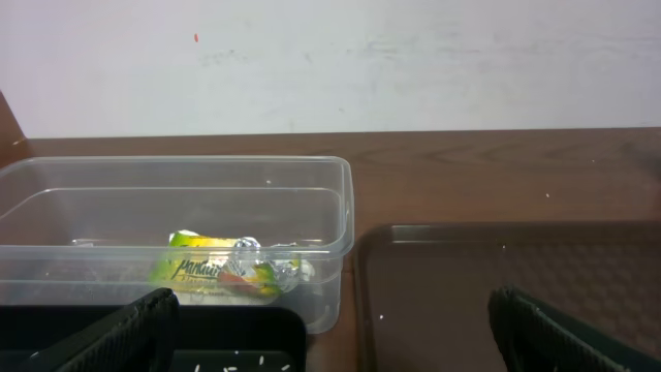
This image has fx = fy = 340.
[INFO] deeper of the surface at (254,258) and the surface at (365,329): The surface at (365,329).
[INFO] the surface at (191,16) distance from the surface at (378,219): 420 millimeters.
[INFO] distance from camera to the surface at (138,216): 355 millimeters.
